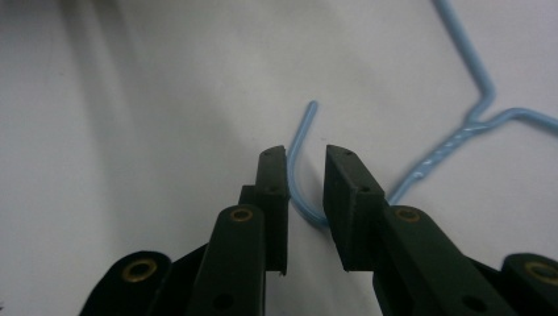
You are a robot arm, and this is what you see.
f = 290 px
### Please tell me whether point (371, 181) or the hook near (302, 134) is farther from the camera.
The hook near (302, 134) lies farther out.

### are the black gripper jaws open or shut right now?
The jaws are open, with a gap between them.

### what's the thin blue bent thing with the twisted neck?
It's a wire coat hanger, with only part of it in view.

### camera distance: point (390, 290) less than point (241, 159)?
yes

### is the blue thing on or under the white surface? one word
On

